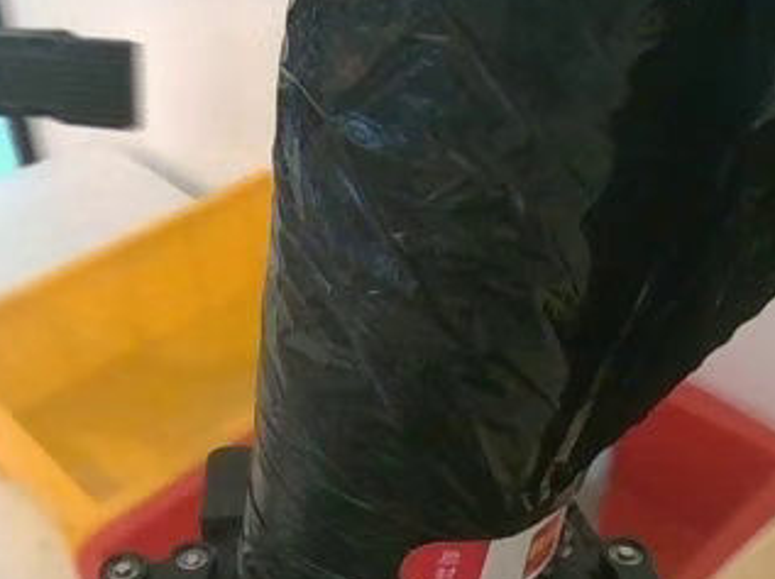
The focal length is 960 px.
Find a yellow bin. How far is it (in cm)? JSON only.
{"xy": [94, 379], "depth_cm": 54.5}
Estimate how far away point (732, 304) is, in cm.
9.0
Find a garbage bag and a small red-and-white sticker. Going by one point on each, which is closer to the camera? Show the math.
Garbage bag: pixel (573, 130), depth: about 7.6 cm
Small red-and-white sticker: pixel (441, 570), depth: about 10.6 cm
Comparison: 7.6 < 10.6
Answer: garbage bag
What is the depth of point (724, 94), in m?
0.078
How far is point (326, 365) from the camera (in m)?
0.097
